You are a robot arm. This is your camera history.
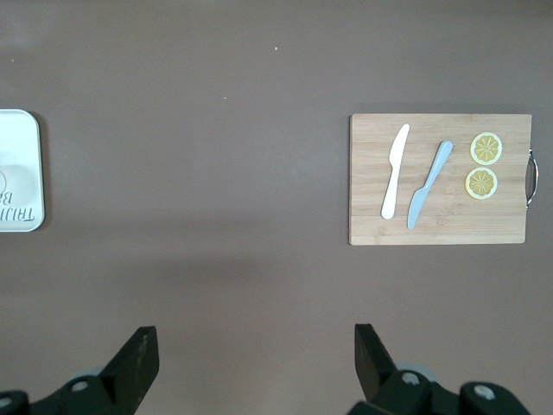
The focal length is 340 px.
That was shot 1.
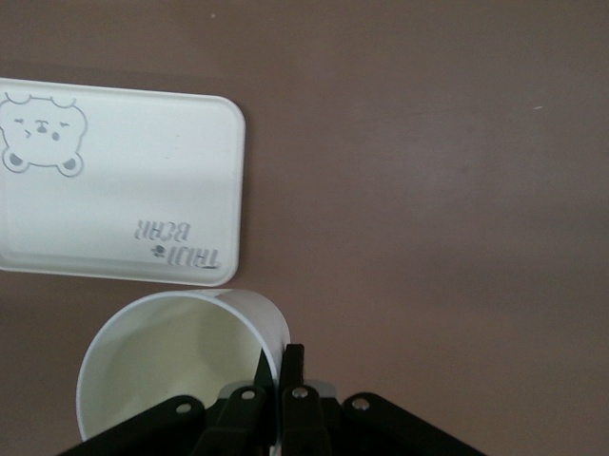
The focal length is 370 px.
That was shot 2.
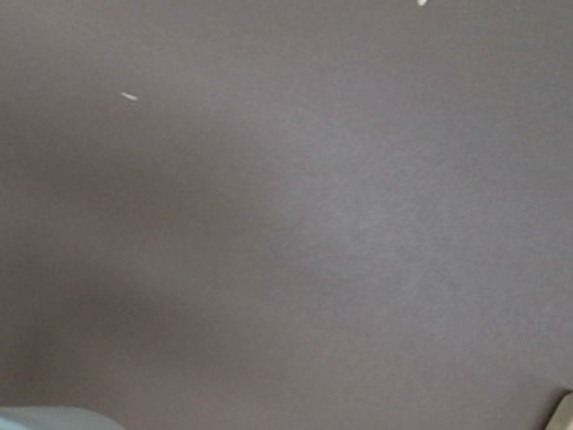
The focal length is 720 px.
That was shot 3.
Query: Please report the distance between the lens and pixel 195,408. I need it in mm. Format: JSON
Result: {"result_mm": 313}
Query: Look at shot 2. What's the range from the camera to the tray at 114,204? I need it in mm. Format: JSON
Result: {"result_mm": 432}
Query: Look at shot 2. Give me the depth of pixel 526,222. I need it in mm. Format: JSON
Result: {"result_mm": 440}
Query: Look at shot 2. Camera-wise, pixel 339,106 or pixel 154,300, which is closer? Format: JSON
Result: {"result": "pixel 154,300"}
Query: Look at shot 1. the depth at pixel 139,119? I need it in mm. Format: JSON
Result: {"result_mm": 604}
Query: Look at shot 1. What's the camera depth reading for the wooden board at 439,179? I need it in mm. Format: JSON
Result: {"result_mm": 605}
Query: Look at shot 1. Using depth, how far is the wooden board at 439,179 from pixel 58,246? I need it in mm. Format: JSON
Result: {"result_mm": 715}
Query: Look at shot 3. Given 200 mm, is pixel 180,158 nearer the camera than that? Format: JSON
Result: {"result": false}
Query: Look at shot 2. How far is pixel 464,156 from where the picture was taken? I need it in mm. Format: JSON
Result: {"result_mm": 429}
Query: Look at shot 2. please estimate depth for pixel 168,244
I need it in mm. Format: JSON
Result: {"result_mm": 440}
